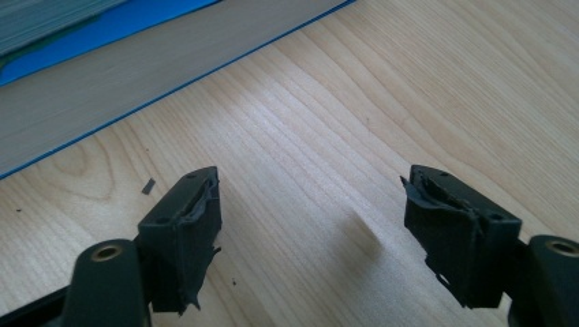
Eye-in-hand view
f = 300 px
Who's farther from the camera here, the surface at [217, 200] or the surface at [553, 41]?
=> surface at [553, 41]
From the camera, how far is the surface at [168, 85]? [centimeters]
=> 11.9
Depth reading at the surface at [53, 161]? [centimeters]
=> 10.3
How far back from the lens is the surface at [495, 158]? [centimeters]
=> 14.3
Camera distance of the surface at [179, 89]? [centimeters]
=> 12.5
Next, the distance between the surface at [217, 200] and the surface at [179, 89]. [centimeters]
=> 5.9
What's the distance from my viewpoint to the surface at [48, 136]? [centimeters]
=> 9.8
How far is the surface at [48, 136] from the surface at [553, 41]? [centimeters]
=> 28.1
